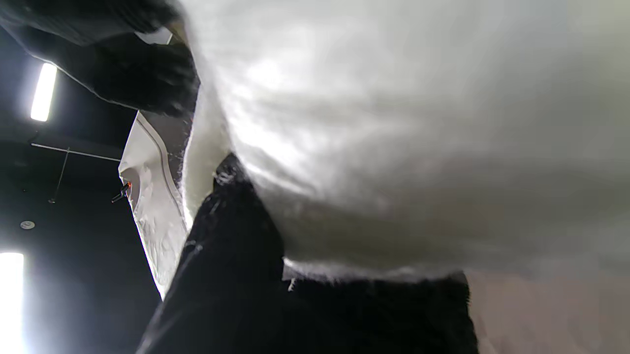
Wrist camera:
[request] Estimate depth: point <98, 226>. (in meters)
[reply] About 2.890 m
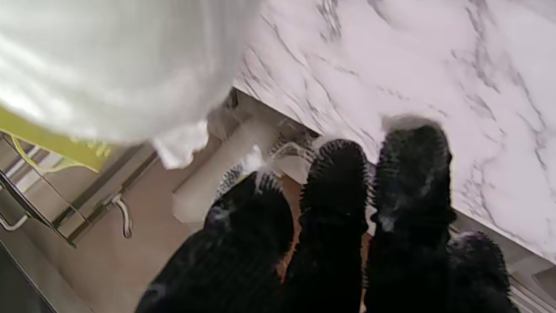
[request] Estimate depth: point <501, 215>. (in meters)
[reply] About 0.311 m
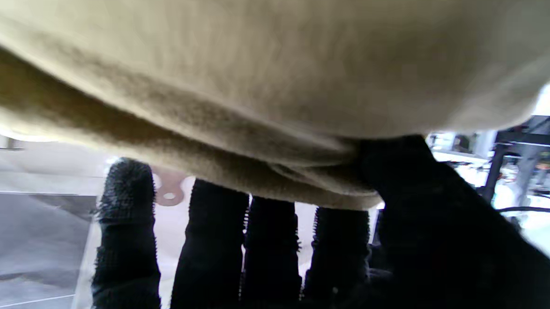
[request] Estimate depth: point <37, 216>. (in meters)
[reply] About 0.362 m
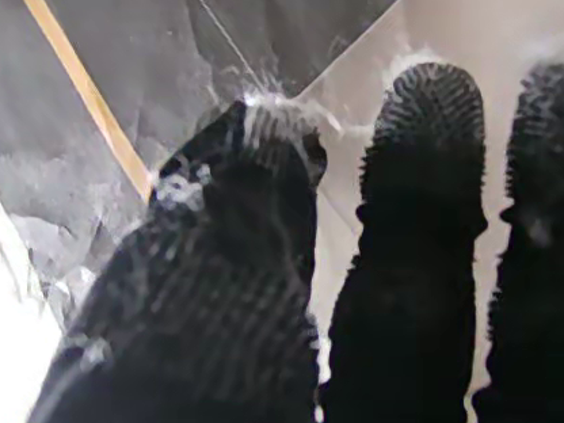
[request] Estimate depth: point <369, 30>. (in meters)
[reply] About 0.501 m
